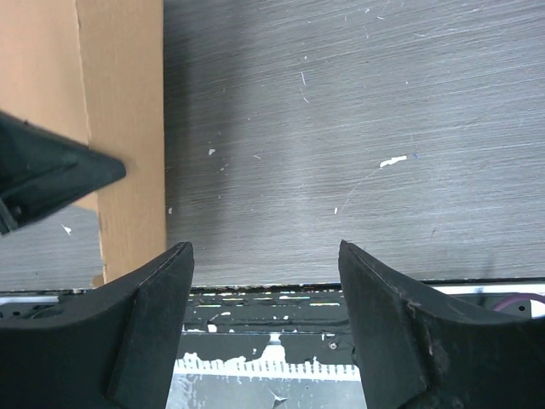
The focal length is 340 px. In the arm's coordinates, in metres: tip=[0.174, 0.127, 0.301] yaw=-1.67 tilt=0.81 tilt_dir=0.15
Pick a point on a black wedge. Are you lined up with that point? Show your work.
Black wedge: pixel (51, 169)
Going straight down, the gripper lands at: (323, 200)
Offset right in the image: about -0.150 m
Offset up in the image: about 0.036 m
Image right, in the arm's axes = (cos(yaw), sin(yaw)) = (cos(-1.67), sin(-1.67)) = (-0.099, -0.995)
Image up, in the arm's axes = (-sin(yaw), cos(yaw)) = (0.995, -0.099)
Move = offset right * image right + offset up * image up = -0.150 * (-0.099, -0.995) + 0.036 * (0.995, -0.099) = (0.051, 0.146) m
Goal = tip + move = (0.174, 0.127) + (0.051, 0.146) = (0.225, 0.273) m
Length of the move = sqrt(0.051^2 + 0.146^2) = 0.155 m
Lined up (within 0.02 m)? 0.155 >= 0.02, so no
